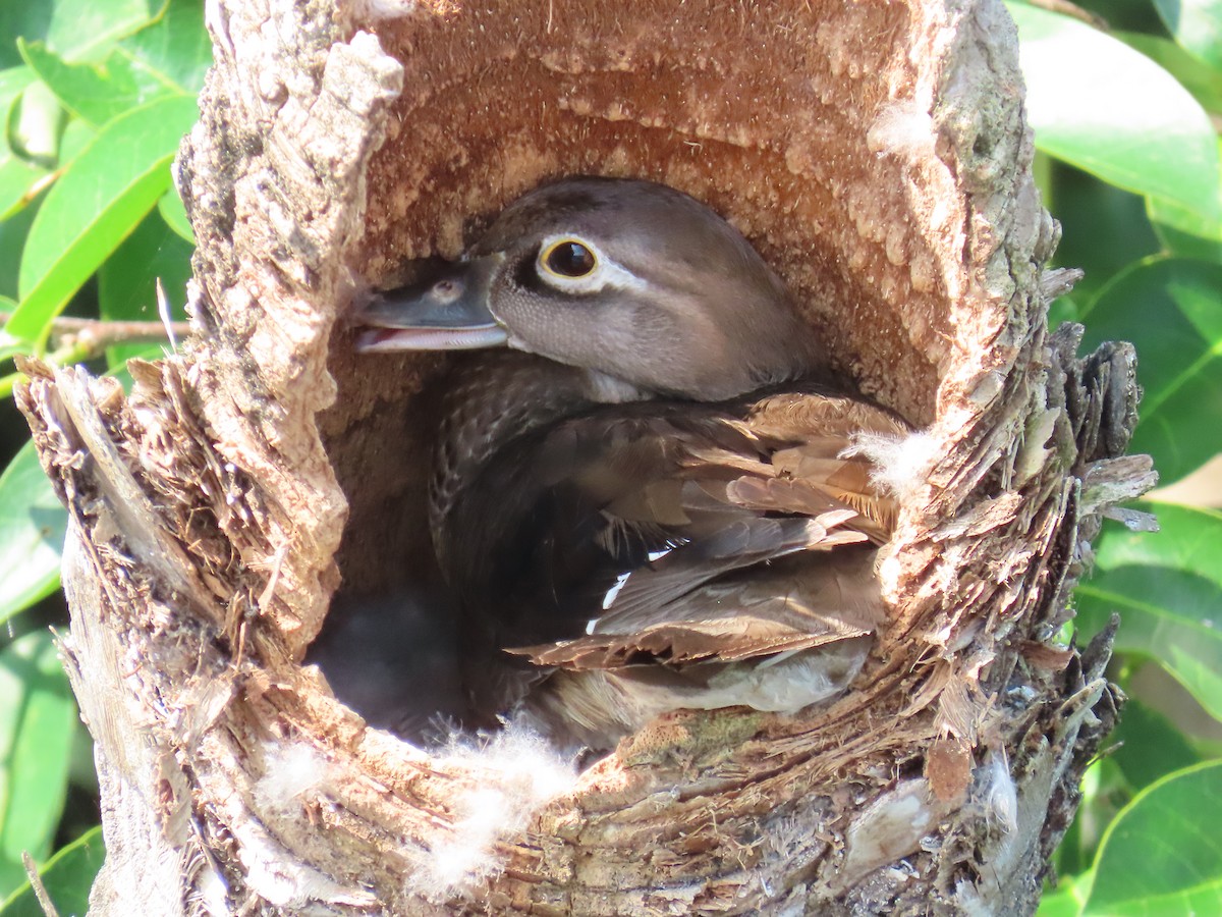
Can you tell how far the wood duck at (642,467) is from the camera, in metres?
0.376 m.

